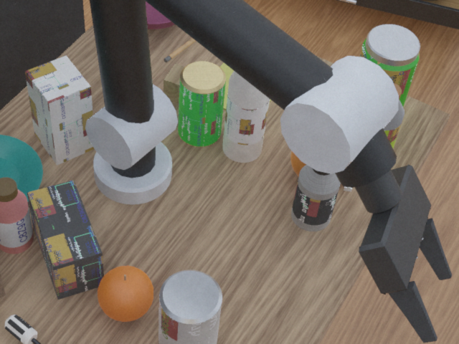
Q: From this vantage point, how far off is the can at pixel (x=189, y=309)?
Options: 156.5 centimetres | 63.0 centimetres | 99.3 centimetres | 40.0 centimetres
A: 99.3 centimetres
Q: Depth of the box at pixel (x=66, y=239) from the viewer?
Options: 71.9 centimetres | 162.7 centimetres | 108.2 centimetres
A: 108.2 centimetres
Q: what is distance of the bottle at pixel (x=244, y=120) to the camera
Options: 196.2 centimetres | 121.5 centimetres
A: 121.5 centimetres
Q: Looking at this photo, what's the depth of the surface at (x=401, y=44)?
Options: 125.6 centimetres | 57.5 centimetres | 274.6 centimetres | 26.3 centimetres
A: 125.6 centimetres
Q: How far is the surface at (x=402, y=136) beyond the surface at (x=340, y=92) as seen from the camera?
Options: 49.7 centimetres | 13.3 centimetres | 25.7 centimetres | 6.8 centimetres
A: 49.7 centimetres
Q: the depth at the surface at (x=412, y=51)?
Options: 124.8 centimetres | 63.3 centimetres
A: 124.8 centimetres
